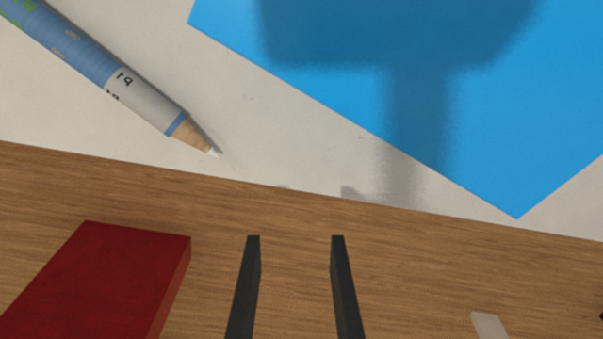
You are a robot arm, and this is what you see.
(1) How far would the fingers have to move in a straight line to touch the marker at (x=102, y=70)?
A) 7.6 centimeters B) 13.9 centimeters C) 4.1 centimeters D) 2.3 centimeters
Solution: B)
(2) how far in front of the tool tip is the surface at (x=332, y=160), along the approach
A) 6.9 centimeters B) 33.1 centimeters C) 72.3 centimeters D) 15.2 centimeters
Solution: A)
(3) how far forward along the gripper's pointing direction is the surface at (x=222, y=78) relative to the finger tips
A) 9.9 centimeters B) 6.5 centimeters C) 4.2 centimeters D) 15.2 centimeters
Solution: B)
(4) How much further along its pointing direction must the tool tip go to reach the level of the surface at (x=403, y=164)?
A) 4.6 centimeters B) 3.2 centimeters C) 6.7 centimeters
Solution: C)
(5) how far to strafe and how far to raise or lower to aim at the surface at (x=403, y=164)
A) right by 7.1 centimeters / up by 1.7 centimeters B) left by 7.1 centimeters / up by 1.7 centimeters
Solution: A)
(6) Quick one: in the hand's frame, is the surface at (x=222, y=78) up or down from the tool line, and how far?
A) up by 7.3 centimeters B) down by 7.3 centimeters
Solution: A)
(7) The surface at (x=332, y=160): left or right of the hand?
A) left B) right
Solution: B)
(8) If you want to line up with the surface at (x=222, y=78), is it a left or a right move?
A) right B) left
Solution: B)
